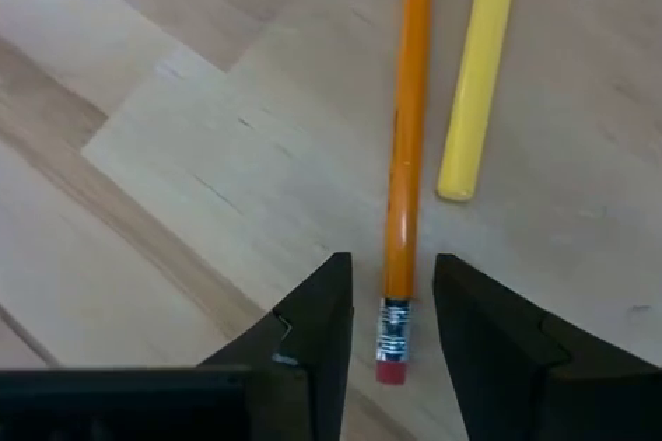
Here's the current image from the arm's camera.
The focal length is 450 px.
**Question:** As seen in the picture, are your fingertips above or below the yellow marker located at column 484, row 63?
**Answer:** The fingertips appear below the yellow marker located at column 484, row 63 in the picture.

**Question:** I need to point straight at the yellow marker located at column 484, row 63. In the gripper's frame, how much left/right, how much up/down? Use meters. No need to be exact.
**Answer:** Go 0.02 m to the right and 0.05 m up.

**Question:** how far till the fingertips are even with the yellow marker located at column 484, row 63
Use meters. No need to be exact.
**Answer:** 0.03 m along the approach axis.

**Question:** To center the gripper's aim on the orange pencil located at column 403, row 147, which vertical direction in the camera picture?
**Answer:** Up, in the camera frame.

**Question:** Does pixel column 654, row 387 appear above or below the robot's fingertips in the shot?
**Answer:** Pixel column 654, row 387 appears below the robot's fingertips in the shot.

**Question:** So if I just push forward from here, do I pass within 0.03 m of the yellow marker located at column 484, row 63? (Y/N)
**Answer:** N

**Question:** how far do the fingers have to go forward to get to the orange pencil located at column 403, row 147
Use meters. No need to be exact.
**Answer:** 0.02 m in the pointing direction.

